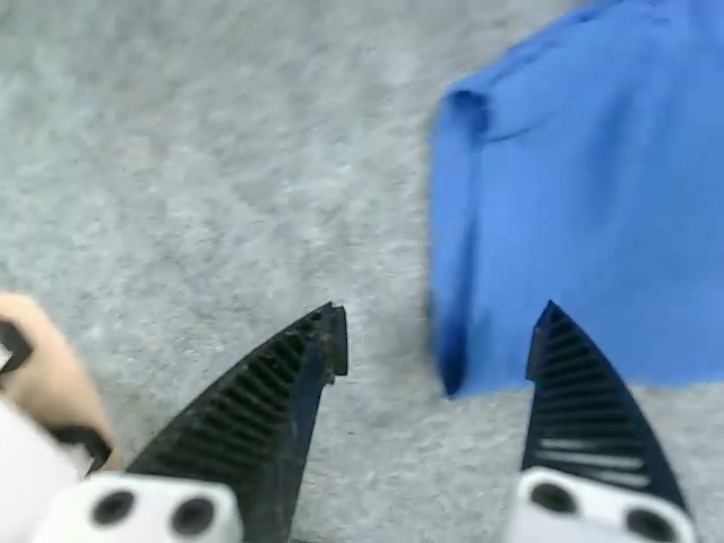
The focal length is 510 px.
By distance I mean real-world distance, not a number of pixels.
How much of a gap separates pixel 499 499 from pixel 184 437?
16.9 cm

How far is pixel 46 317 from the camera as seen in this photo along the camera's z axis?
0.174 meters

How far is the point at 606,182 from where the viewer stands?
14.9 centimetres

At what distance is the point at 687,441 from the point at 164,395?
0.198m

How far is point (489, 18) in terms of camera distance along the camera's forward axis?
130 millimetres

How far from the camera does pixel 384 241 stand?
0.521 feet

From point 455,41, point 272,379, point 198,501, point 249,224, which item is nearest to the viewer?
point 198,501

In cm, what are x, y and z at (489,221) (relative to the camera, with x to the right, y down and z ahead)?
(4.0, -1.3, 15.5)

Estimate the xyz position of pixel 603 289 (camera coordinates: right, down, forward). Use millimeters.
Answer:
(80, 8, 165)

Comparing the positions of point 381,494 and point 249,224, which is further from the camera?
point 381,494

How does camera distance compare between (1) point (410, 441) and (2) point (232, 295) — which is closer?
(2) point (232, 295)

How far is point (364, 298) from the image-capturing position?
169 millimetres

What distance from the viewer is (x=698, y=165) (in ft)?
0.480

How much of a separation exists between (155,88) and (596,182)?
126 mm

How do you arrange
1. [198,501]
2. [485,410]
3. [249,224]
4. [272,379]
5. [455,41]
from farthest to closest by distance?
[485,410]
[249,224]
[455,41]
[272,379]
[198,501]

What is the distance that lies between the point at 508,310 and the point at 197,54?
0.394 ft

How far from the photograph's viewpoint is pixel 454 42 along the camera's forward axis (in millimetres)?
132

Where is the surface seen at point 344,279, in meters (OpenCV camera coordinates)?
(-0.004, 0.005, 0.165)

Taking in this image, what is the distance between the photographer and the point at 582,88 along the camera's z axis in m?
0.137

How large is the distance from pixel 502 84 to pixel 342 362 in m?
0.083

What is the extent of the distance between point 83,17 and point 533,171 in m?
0.127

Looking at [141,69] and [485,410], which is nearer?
[141,69]

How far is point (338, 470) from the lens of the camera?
0.682 feet
